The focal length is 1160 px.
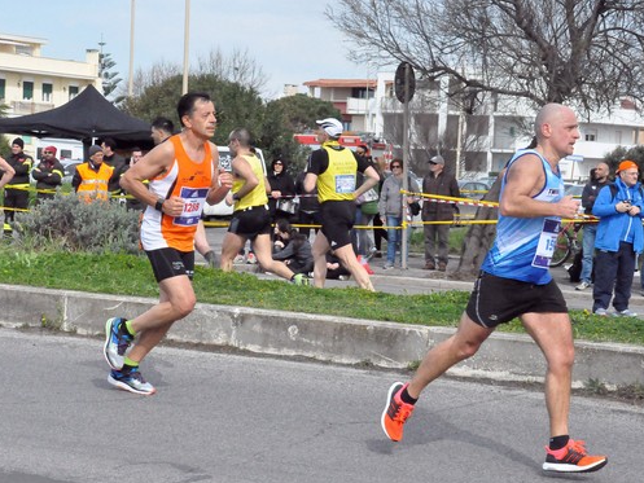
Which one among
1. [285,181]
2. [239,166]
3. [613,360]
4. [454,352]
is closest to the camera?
[454,352]

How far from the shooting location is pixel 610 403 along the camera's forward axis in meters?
7.74

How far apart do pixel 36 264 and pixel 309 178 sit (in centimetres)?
286

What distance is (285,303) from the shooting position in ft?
32.2

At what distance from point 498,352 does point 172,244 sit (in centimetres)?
249

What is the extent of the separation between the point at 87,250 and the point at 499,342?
21.3ft

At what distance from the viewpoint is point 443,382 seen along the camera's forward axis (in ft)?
27.2

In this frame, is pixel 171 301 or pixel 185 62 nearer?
pixel 171 301

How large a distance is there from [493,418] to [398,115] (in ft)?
180

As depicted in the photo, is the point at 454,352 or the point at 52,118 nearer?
the point at 454,352

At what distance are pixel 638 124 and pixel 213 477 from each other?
76.4 metres

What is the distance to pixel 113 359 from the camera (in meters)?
7.65

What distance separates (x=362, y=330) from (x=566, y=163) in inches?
2725

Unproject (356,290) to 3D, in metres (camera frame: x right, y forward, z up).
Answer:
(0.33, 11.15, -0.47)

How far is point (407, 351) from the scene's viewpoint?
28.4 feet

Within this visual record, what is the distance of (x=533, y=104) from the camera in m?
21.8

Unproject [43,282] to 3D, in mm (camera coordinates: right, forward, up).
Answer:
(-2538, 10556, -378)

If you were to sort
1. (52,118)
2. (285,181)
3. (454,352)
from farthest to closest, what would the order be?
(52,118)
(285,181)
(454,352)

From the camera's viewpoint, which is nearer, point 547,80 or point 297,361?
point 297,361

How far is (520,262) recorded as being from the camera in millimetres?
6194

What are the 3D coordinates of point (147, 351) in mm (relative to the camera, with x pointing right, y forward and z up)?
(-1173, 7787, -739)

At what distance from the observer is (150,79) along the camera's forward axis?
68.0m

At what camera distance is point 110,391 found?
25.3ft
